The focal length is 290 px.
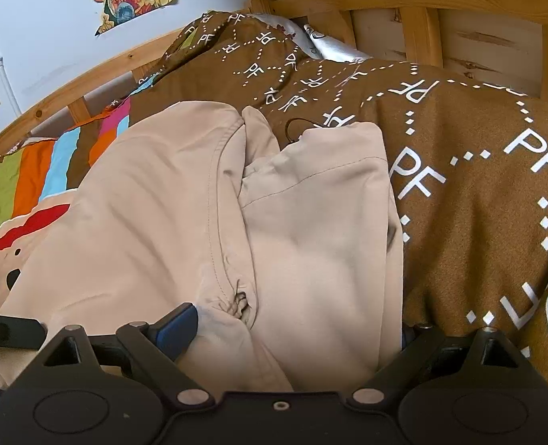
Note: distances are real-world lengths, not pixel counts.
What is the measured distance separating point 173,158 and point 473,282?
224 millimetres

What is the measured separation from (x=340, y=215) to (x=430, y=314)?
0.056 meters

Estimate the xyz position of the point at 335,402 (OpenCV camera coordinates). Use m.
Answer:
(0.012, 0.036, 0.052)

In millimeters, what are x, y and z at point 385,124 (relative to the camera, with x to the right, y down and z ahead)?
(68, -61, 169)

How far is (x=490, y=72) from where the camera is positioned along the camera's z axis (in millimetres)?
230

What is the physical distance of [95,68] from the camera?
1.830 feet

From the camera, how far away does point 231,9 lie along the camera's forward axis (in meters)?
0.638

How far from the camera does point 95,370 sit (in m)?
0.056

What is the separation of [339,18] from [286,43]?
3.84 inches

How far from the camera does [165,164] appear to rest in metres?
0.226

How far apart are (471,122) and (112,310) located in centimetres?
20.6

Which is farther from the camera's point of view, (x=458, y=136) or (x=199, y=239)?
(x=199, y=239)

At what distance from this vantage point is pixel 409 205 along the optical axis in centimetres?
13.4

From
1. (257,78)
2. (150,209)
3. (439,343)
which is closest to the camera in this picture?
(439,343)

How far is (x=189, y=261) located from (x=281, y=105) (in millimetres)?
225

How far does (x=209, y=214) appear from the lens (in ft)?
0.558

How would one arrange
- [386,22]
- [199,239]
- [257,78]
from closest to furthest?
[199,239] → [386,22] → [257,78]

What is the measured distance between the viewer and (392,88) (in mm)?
184

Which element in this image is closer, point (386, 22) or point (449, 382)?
point (449, 382)

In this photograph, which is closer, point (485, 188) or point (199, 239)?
point (485, 188)

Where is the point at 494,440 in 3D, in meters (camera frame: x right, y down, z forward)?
(0.041, 0.040, 0.033)

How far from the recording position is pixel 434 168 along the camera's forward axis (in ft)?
0.441

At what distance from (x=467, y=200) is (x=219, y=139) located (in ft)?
0.624
